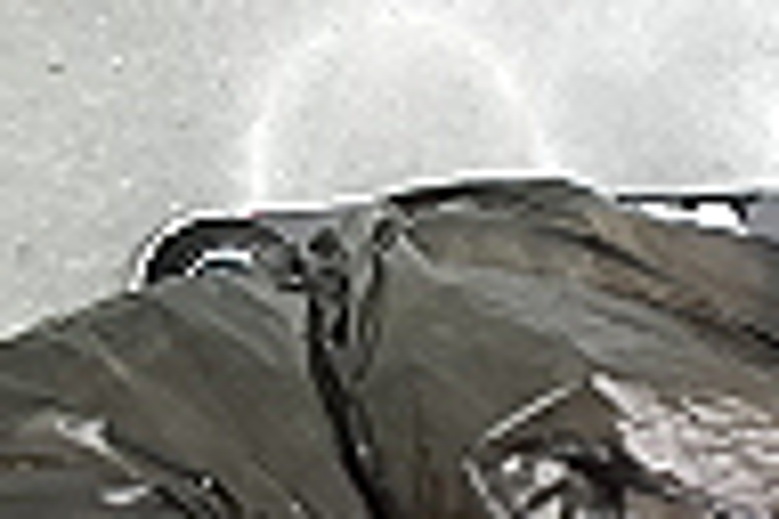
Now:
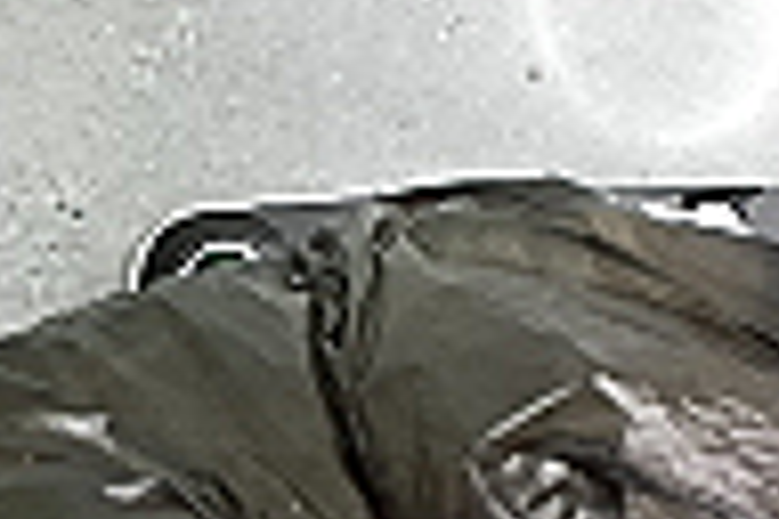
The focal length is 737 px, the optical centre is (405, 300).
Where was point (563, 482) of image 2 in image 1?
moved
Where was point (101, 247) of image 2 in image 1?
[98, 255]
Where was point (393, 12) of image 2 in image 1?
[393, 21]
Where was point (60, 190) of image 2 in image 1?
[58, 198]
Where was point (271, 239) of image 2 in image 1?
[272, 243]
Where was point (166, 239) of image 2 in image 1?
[166, 248]
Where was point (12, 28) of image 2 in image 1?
[10, 36]
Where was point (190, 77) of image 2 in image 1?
[189, 85]
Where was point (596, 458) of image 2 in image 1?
moved
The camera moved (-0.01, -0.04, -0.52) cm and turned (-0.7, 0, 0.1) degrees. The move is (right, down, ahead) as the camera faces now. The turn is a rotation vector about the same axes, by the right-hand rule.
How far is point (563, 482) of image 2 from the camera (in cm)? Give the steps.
Match in image 1: it moved, so can't triangulate
Depth by eye ≈ 11.4 cm
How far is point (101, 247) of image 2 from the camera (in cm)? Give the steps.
Match in image 1: (98, 255)
Lens distortion: small
Corrected for the turn = (98, 255) rotated by (0.7, 0, -0.1) degrees = (98, 246)
Parallax in x = 98 - 101 = -3 px, too small to triangulate
Depth by eye ≈ 74.4 cm
